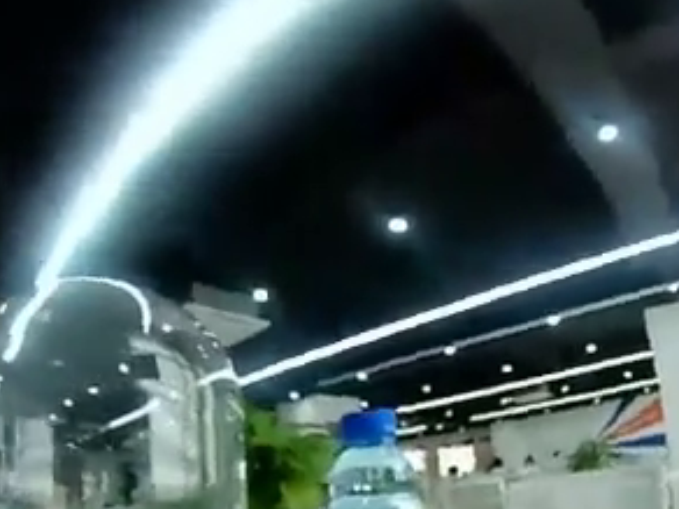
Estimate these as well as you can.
(1) how far away is the green plant seen at (280,475) from the surface at (184,159)
Measure in m. Answer in JSON.
Solution: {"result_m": 2.60}
(2) Tell me the distance from the camera to the green plant seen at (280,475). Measure in m. Answer in JSON.
Solution: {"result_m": 0.64}
(3) Give me the range from the camera to the surface at (184,159). Measure in m. Answer in JSON.
Solution: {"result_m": 2.91}
(4) how far is the surface at (261,142) from the surface at (8,266) in real life
Measure in m. Answer in JSON.
Solution: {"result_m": 2.27}
(5) Which is the more distant of the surface at (561,66) and the surface at (8,266)? Answer in JSON.
Solution: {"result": "surface at (8,266)"}
(6) How far off is the surface at (515,314) from whoever took this picture (m)? Answer in JSON.
Solution: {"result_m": 4.75}
